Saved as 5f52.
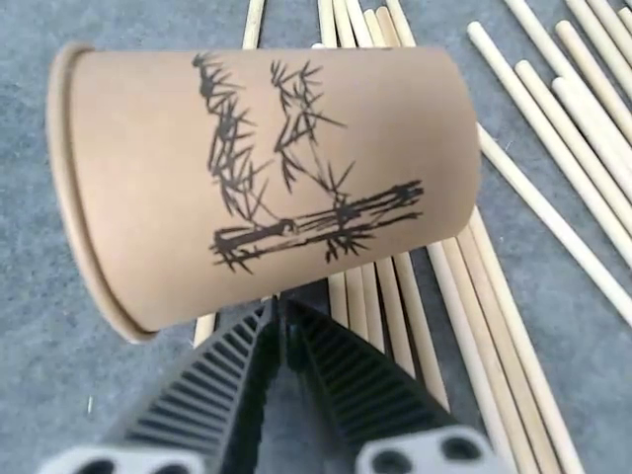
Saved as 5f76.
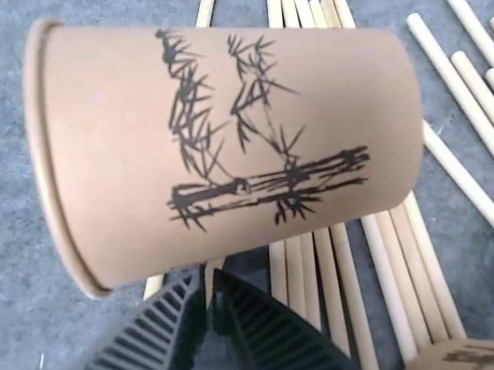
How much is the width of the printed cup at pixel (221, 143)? 1.9 in or so.
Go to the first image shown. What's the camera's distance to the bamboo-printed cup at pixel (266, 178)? Around 3.0 in.
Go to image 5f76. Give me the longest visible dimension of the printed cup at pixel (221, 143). Maybe 3.1 in.
